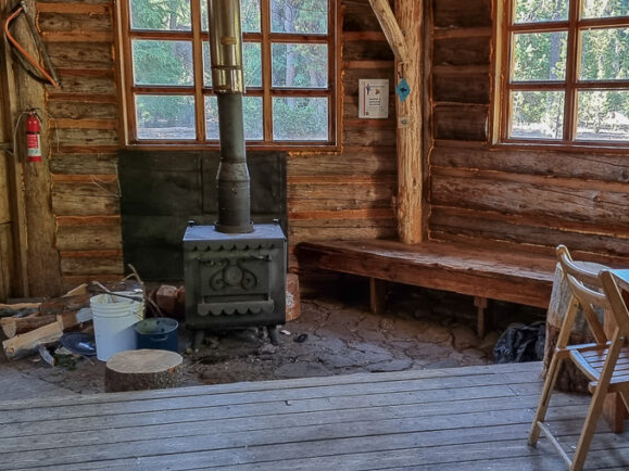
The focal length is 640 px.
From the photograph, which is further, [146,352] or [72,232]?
[72,232]

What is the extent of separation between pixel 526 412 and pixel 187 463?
5.47ft

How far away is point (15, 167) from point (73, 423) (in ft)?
11.9

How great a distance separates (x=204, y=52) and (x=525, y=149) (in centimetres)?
317

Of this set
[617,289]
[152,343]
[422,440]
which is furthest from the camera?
[152,343]

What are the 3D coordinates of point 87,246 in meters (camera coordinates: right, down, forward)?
(-2.20, 0.10, 6.47)

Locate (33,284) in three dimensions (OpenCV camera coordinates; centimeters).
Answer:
(-270, 47, 646)

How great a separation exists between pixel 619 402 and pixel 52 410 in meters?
2.85

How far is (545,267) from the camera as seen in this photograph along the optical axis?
5.34 metres

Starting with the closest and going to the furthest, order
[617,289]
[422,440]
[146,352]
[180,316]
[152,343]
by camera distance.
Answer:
1. [617,289]
2. [422,440]
3. [146,352]
4. [152,343]
5. [180,316]

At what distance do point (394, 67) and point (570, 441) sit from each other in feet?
13.5

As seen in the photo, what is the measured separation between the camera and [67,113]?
6.23m

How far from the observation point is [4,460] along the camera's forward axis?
3035mm

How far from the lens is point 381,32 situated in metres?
6.17

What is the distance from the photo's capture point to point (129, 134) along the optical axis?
6.32 meters

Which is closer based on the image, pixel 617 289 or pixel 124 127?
pixel 617 289

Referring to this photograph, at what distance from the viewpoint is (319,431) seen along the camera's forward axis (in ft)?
10.3

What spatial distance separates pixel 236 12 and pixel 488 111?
242 cm

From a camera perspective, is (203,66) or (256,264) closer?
(256,264)

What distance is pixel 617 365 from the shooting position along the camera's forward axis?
9.01 ft

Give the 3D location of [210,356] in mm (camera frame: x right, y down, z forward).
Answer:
(-819, 961, 5251)

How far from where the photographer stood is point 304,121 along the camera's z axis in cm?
642

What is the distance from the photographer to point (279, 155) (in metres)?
6.32
